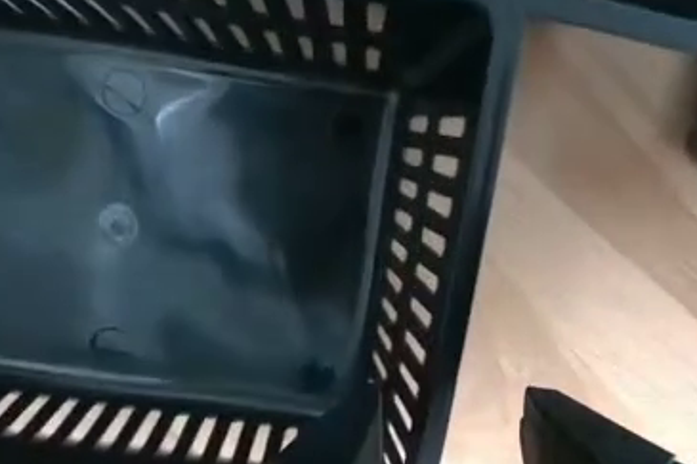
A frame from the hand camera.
<question>For alignment with the black slatted basket at 144,151, what lateral step should the arm take? Roughly is fine.</question>
<answer>3 inches left.</answer>
<question>Would the hand remain short of the black slatted basket at 144,151 following a 1.6 inches forward move along its axis? (Y/N)</question>
<answer>Y.</answer>
